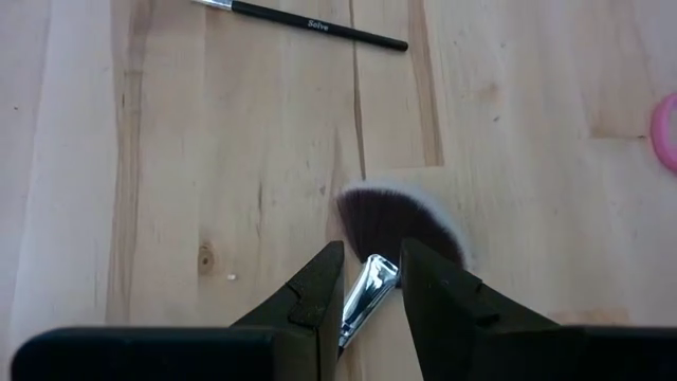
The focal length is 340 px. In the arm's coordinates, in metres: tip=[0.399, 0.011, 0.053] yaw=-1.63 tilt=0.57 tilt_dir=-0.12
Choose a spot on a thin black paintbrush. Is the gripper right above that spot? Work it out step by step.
Thin black paintbrush: pixel (398, 46)
Where the gripper would land: (358, 259)
Gap right in the picture ≈ 0.025 m
Gap up in the picture ≈ 0.122 m
Picture right, in the arm's axes = (cos(yaw), sin(yaw)) = (cos(-1.63), sin(-1.63)) = (-0.059, -0.998)
Picture up, in the arm's axes = (-sin(yaw), cos(yaw)) = (0.998, -0.059)
Move = gap right · picture right + gap up · picture up = 0.025 · (-0.059, -0.998) + 0.122 · (0.998, -0.059) = (0.120, -0.032) m
Target = tip + move = (0.399, 0.011) + (0.120, -0.032) = (0.519, -0.021) m
Distance to move = √(0.120² + (-0.032)²) = 0.124 m
Lined up (within 0.02 m)? 0.124 ≥ 0.02, so no
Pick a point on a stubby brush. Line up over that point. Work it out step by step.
Stubby brush: pixel (388, 212)
Where the gripper would land: (358, 259)
Gap right in the picture ≈ 0.017 m
Gap up in the picture ≈ 0.024 m
Picture right, in the arm's axes = (cos(yaw), sin(yaw)) = (cos(-1.63), sin(-1.63)) = (-0.059, -0.998)
Picture up, in the arm's axes = (-sin(yaw), cos(yaw)) = (0.998, -0.059)
Move = gap right · picture right + gap up · picture up = 0.017 · (-0.059, -0.998) + 0.024 · (0.998, -0.059) = (0.023, -0.018) m
Target = tip + move = (0.399, 0.011) + (0.023, -0.018) = (0.422, -0.007) m
Distance to move = √(0.023² + (-0.018)²) = 0.029 m
Lined up already (within 0.02 m)? 0.029 ≥ 0.02, so no
